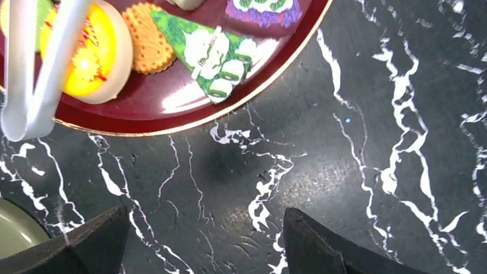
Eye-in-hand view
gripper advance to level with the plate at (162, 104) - 125 millimeters
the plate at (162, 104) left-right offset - left: 35 millimeters
